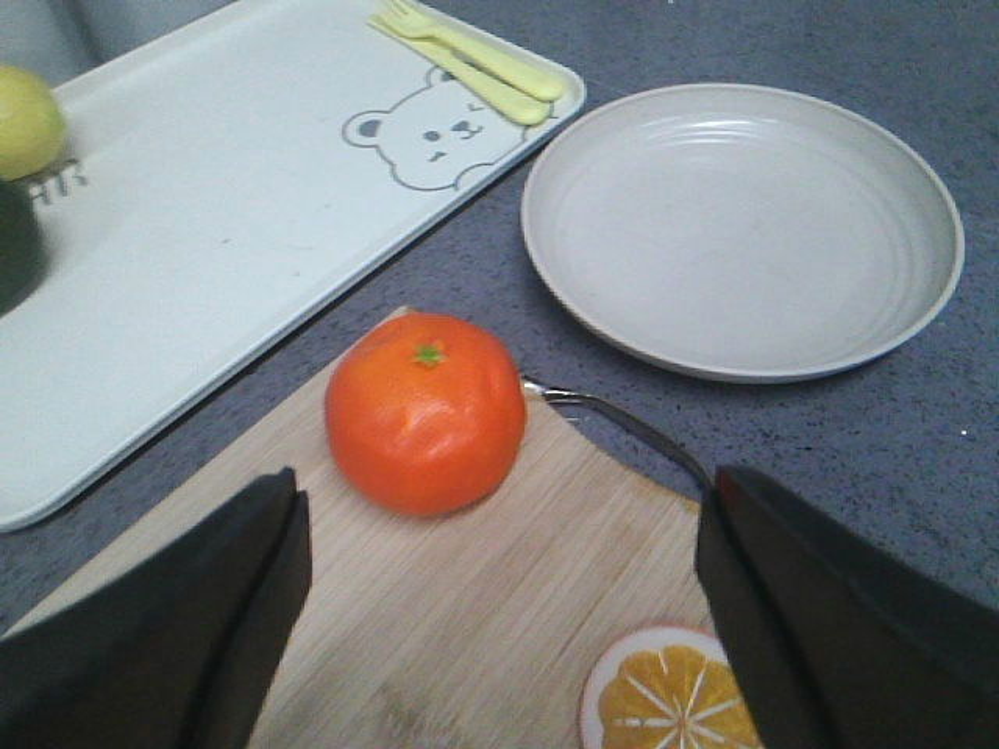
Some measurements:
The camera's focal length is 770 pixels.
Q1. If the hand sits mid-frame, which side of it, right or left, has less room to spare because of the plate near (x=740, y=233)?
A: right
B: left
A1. A

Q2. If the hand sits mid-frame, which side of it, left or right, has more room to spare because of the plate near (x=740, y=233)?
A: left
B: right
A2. A

